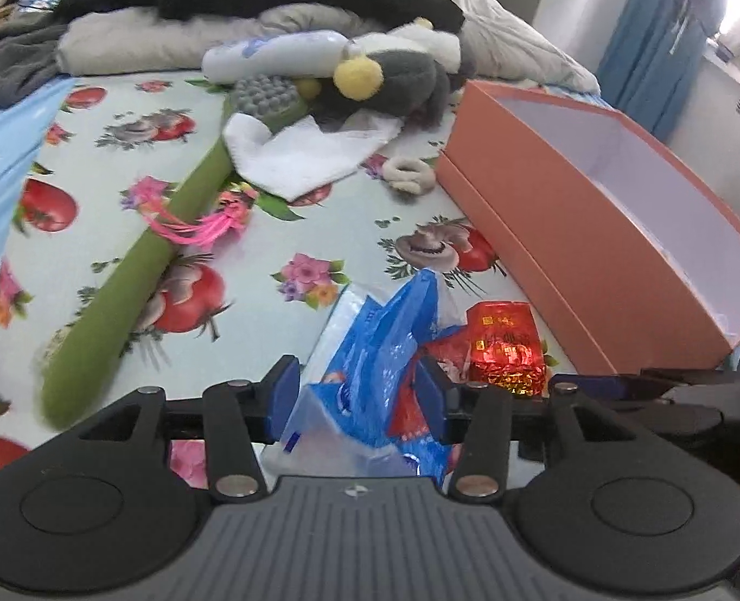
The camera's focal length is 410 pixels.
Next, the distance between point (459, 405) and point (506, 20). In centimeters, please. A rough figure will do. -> approx. 137 cm
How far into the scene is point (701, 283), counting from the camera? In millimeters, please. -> approx. 414 mm
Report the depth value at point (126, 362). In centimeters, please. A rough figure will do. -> approx. 23 cm
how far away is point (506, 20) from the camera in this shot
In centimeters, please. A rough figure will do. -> approx. 103 cm
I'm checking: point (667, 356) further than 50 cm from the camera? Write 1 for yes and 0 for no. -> 0
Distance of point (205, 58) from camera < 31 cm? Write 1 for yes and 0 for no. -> 0
